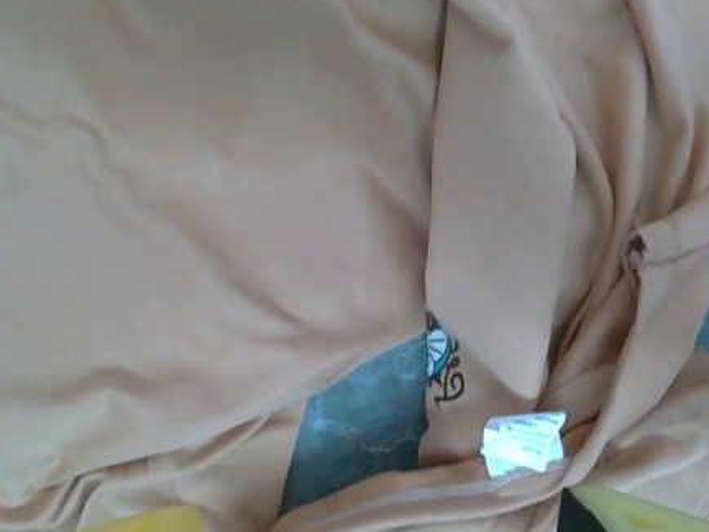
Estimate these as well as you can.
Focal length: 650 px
Operator: Please give distance of the crumpled orange-tan cotton t-shirt near (184, 184) from the spot at (155, 209). Measure in meters.
Robot: 0.014 m
Operator: Work out how far the spot at (432, 319) is from the spot at (378, 91). Measure in meters.
Robot: 0.091 m
Operator: the camera and the spot at (432, 319) more than 0.2 m apart?
Robot: yes
